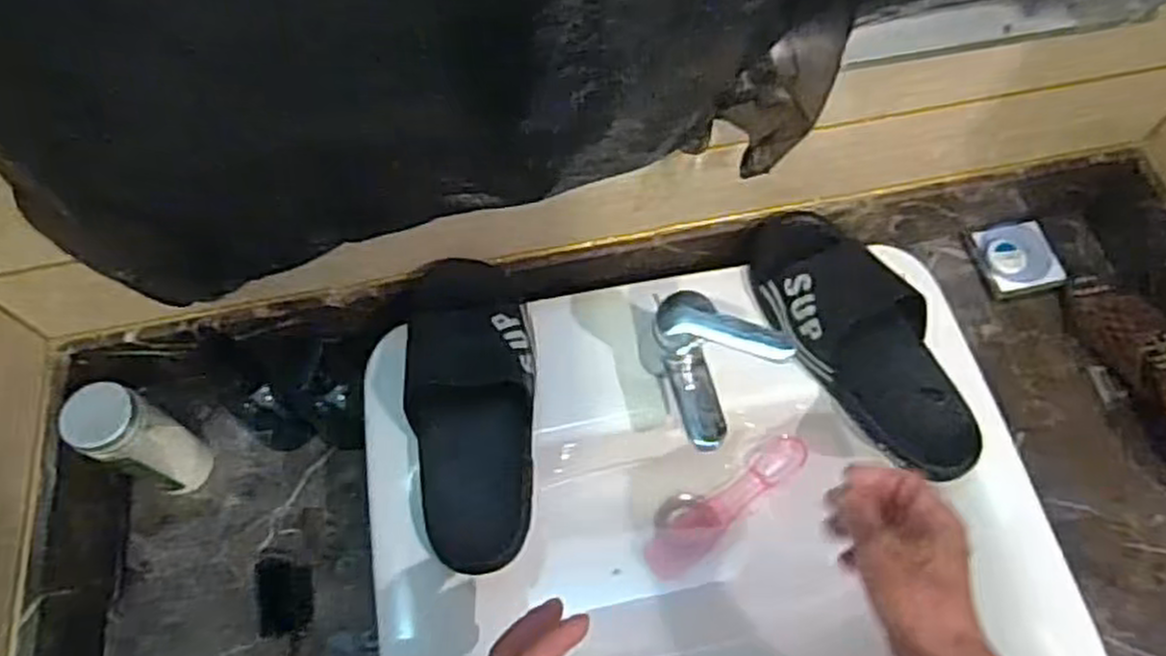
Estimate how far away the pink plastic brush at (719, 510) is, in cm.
73.8
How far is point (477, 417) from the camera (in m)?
0.622
